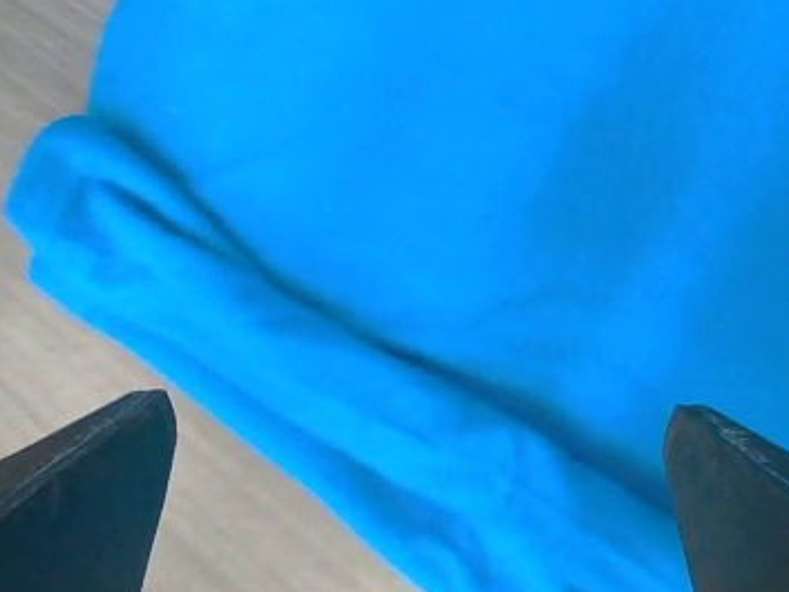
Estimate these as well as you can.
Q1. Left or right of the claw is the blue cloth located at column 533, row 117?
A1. right

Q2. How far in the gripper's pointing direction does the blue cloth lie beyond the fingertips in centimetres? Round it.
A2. 11

